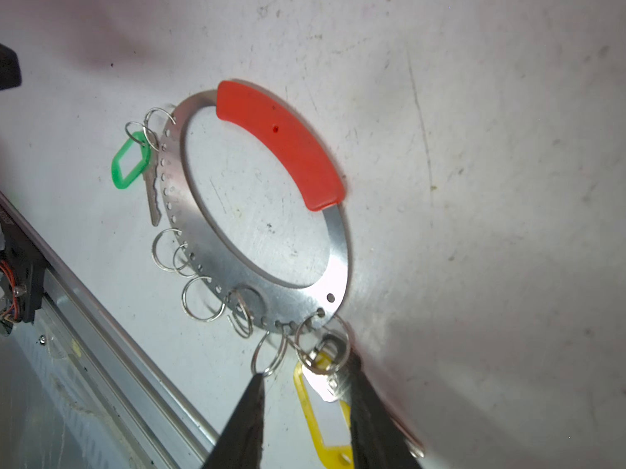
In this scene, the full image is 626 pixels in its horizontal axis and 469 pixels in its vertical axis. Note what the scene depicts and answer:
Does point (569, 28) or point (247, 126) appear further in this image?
point (247, 126)

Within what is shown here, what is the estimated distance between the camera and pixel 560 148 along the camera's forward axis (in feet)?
0.271

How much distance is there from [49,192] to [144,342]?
0.172m

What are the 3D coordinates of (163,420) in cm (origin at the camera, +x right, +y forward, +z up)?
(-9.9, 18.5, -11.6)

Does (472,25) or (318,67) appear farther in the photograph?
(318,67)

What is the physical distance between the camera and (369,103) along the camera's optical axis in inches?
4.20

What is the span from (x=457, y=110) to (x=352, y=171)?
0.131 ft

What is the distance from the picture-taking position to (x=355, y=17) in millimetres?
106

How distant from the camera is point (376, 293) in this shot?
4.38 inches

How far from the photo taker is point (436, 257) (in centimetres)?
10.0

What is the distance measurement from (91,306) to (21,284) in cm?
11.6

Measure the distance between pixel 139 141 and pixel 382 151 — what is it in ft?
0.499

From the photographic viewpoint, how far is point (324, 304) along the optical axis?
0.122 m

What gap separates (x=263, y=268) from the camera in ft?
0.448

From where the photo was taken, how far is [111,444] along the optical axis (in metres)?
0.213

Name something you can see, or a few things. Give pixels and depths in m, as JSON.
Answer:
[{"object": "yellow-tagged key", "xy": [328, 369], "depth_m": 0.119}]

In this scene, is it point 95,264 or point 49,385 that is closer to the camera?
point 95,264

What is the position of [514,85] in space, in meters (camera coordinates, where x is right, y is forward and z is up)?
(0.061, 0.086, 0.042)
